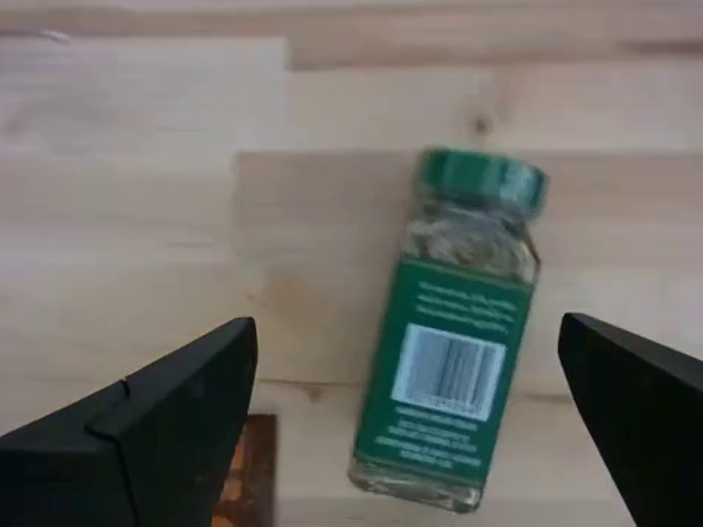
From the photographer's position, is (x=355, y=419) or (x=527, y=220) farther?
(x=355, y=419)

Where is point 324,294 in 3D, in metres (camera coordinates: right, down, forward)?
(-0.010, 0.012, 0.182)

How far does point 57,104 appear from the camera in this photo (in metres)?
0.189

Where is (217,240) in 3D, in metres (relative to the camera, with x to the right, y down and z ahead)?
(-0.051, -0.009, 0.185)

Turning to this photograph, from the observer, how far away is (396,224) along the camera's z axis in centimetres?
17.9

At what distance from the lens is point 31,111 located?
191mm

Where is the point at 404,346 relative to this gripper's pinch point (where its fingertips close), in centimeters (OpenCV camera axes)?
(0.0, 0.6, 2.9)

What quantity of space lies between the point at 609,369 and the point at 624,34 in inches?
5.42

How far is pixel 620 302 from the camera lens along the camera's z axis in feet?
0.564

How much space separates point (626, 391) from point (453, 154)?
7.8 cm

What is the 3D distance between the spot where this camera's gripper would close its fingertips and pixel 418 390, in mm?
34

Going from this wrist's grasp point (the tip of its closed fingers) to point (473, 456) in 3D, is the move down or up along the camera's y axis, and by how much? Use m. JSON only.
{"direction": "down", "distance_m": 0.038}

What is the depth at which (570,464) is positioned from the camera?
17.6cm

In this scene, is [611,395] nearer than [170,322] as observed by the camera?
Yes

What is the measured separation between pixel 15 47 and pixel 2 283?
3.64 inches

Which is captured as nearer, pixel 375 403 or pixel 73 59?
pixel 375 403

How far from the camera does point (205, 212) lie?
0.185 metres

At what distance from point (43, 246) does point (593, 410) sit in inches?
7.88

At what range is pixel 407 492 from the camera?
14.1 centimetres

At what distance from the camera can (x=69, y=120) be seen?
0.189 m

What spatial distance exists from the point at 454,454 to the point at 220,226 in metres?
0.116

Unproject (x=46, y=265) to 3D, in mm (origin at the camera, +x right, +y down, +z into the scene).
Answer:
(-120, 1, 193)

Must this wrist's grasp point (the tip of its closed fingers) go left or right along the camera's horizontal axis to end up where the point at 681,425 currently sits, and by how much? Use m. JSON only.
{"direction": "right", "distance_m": 0.038}

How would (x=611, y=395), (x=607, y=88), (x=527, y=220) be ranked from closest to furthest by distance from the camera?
(x=611, y=395) → (x=527, y=220) → (x=607, y=88)

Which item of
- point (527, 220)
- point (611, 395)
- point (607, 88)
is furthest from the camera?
point (607, 88)

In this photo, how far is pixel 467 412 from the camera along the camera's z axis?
136 millimetres

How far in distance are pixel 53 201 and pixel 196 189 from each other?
2.29 inches
